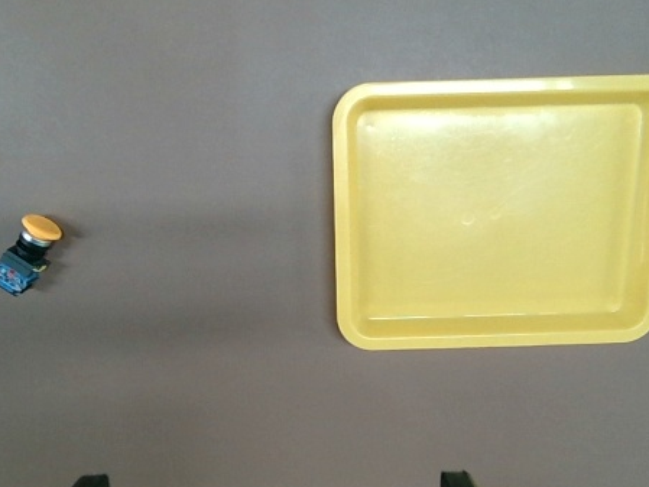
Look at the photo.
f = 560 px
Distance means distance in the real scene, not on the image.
### Pixel x=380, y=441 is how far from pixel x=120, y=414?
approx. 29.5 cm

### Pixel x=15, y=178 is how far from pixel x=10, y=286?
approx. 11.1 cm

### Pixel x=447, y=120 is how far from pixel x=463, y=389?
approx. 28.8 cm

